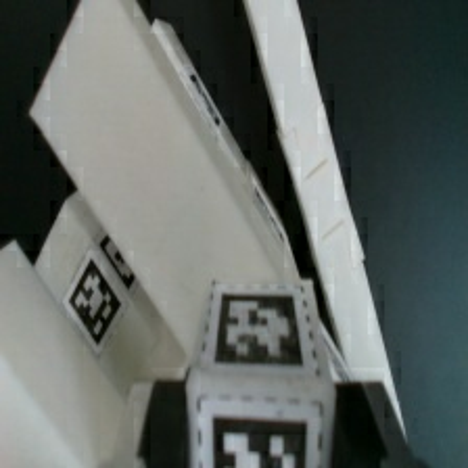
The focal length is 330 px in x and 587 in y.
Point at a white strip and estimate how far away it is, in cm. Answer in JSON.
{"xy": [314, 147], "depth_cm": 16.0}
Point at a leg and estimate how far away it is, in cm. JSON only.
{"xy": [255, 335], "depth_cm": 7.5}
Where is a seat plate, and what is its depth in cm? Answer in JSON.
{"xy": [136, 126], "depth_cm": 9.4}
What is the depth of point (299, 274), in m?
0.200
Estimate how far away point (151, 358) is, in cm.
18.2
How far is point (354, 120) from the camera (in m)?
0.187
